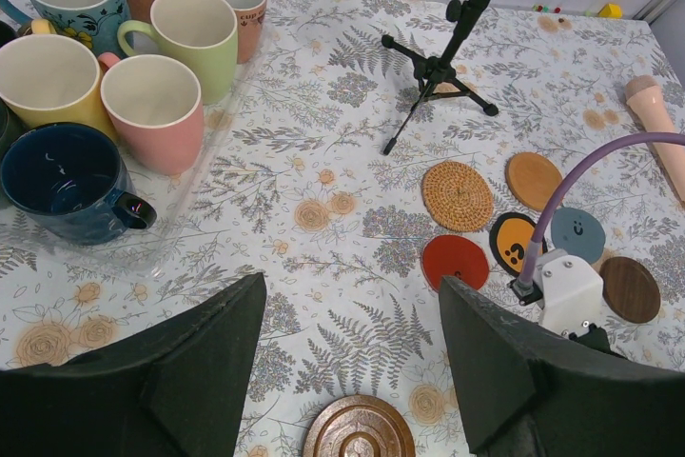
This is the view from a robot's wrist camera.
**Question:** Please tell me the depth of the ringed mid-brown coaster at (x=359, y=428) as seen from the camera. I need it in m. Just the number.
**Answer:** 0.392

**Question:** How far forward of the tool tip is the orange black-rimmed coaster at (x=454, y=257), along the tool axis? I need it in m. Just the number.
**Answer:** 0.213

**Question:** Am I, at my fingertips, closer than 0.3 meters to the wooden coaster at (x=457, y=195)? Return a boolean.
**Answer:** false

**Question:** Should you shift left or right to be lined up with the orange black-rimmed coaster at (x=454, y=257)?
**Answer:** right

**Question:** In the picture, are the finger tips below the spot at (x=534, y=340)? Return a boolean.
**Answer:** false

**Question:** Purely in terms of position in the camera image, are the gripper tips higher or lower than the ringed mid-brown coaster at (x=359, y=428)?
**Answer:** higher

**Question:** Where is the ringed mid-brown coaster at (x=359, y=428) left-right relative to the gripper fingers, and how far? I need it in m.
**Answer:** 0.004 to the right

